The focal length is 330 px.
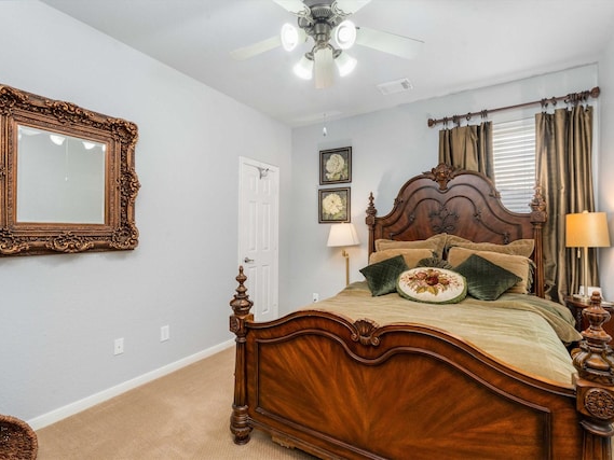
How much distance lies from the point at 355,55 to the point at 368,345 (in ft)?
7.50

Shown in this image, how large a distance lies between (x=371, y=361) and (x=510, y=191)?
8.14 feet

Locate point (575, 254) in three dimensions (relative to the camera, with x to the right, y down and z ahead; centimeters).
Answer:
(227, 21, 278)

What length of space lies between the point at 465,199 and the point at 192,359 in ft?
9.98

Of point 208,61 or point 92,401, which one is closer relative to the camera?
point 92,401

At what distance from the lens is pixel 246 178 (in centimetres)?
381

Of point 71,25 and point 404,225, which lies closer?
point 71,25

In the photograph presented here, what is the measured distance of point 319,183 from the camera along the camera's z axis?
14.1 feet

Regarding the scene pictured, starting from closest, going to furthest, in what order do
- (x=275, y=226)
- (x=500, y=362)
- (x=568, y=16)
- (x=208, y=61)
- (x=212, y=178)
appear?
1. (x=500, y=362)
2. (x=568, y=16)
3. (x=208, y=61)
4. (x=212, y=178)
5. (x=275, y=226)

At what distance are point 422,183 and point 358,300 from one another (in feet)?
5.22

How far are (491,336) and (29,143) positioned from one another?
286cm

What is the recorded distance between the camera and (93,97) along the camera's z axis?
93.3 inches

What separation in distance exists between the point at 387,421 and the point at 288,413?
0.58 m

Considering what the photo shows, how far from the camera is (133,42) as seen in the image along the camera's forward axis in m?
2.52

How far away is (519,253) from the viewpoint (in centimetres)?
284

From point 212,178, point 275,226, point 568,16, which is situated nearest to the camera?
point 568,16

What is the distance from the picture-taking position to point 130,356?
2614 mm

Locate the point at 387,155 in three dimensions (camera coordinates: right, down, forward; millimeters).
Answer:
(940, -864, 3815)

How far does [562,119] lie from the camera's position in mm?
2843

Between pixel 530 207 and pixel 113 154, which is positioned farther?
pixel 530 207

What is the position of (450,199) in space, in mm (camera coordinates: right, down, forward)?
(1413, -297, 3239)

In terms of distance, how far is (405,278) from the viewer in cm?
259

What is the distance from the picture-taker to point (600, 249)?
8.79 feet
